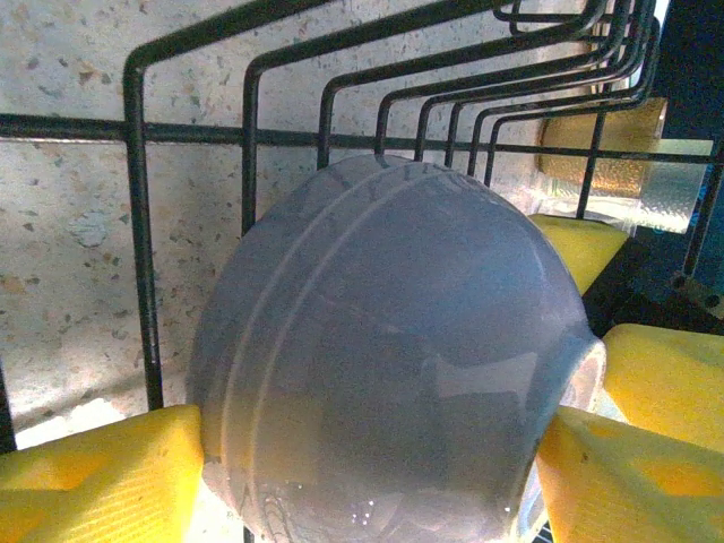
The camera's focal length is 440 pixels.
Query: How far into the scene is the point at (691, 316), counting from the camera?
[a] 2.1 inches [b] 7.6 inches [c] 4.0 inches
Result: [b]
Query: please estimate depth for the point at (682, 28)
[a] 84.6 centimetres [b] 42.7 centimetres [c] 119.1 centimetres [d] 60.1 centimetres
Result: [d]
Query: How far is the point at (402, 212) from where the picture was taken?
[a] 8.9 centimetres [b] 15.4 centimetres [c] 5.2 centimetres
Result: [a]
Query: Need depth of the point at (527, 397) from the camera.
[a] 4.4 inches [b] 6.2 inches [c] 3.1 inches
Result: [c]
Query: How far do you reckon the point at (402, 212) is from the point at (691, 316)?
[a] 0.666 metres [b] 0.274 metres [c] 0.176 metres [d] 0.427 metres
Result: [c]
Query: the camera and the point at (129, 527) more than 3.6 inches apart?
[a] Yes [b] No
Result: [b]
